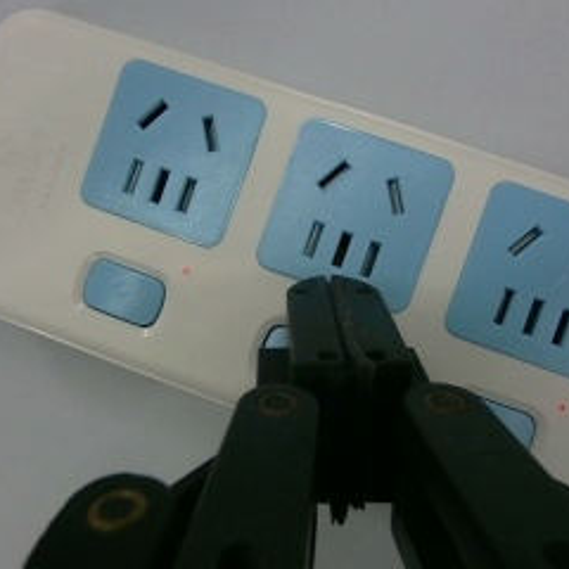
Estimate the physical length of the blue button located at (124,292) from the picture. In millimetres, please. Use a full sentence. Along its longest axis, the blue button located at (124,292) measures 18 mm.
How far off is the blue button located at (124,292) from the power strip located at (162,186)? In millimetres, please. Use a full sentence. As the crow flies, the power strip located at (162,186) to the blue button located at (124,292) is 25 mm.
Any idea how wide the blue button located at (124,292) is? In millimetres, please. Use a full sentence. To fit around the blue button located at (124,292), the fingers should spread 11 mm.
